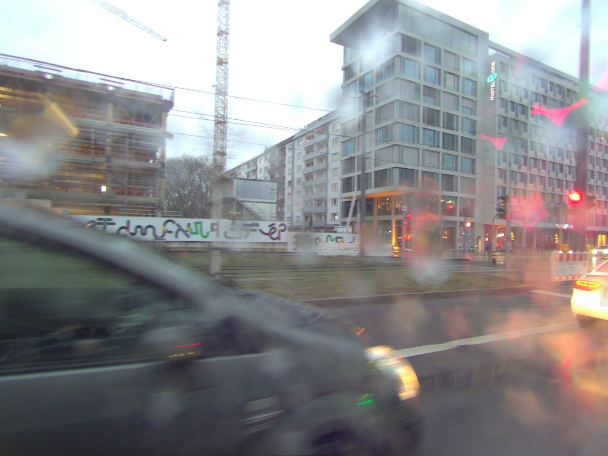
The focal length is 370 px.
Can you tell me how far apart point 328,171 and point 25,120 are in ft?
167

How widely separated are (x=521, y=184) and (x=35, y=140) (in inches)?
2709

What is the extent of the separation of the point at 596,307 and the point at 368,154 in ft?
179

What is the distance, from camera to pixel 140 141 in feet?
154

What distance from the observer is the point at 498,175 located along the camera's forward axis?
60744 millimetres

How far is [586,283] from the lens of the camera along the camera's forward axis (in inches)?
210

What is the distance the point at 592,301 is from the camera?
518cm

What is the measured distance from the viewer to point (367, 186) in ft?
189

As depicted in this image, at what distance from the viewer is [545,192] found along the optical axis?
2667 inches

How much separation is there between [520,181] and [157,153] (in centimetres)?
5841

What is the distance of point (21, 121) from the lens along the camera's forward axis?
39725mm

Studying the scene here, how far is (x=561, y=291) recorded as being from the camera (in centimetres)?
562

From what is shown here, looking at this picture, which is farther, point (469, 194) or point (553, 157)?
point (553, 157)

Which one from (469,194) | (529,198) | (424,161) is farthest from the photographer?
(529,198)

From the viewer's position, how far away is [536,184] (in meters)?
66.3

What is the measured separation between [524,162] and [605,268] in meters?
69.1

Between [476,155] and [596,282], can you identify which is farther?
[476,155]

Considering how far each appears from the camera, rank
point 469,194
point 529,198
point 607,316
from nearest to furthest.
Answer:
point 607,316 < point 469,194 < point 529,198

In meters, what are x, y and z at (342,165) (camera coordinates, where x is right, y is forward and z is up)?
(6.68, 63.80, 10.32)

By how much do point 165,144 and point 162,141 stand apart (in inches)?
17.5

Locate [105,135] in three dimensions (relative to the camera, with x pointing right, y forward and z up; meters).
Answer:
(-20.92, 40.10, 9.39)

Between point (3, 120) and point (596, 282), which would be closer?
point (596, 282)

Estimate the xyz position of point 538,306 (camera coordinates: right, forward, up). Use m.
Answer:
(3.59, 5.64, -1.16)
